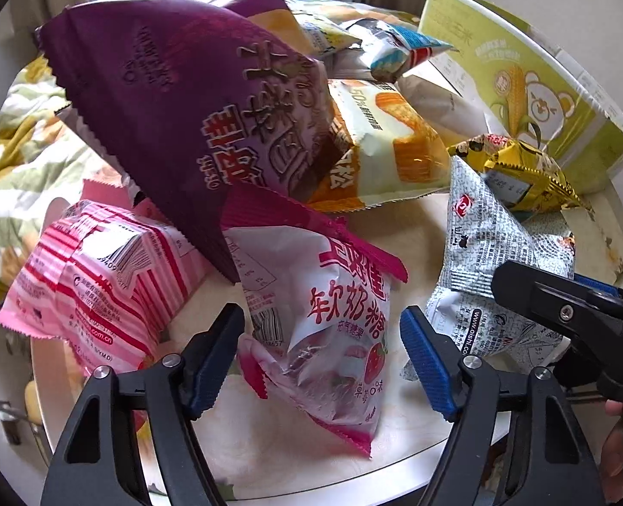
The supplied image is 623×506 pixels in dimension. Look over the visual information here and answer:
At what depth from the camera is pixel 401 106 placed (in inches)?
5.19

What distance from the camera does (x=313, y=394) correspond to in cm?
8.9

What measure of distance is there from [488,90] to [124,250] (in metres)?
0.344

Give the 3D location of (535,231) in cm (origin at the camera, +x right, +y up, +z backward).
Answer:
(13.5, 1.1, -11.7)

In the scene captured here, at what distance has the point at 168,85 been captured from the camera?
6.2 centimetres

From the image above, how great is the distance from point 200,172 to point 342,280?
6.4 cm

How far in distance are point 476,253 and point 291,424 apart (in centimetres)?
12.4

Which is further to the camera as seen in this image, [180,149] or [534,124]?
[534,124]

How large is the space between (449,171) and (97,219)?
0.634ft

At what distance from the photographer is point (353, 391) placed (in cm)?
10.0

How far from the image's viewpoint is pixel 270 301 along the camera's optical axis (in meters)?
0.092

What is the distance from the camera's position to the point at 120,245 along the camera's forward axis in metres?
0.097

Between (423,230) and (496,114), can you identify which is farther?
(496,114)

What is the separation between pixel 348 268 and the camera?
9.6cm

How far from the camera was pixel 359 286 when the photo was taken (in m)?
0.098

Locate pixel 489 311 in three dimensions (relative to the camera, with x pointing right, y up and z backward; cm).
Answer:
(8.0, -2.7, -9.9)

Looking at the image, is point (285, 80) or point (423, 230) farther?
point (423, 230)

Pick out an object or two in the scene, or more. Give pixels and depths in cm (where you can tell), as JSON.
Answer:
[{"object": "round white table", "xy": [410, 442], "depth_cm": 11.2}, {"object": "pink striped bag", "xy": [96, 287]}, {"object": "patterned cloth", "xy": [19, 150]}, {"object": "purple bag", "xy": [186, 120], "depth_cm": 7.3}]
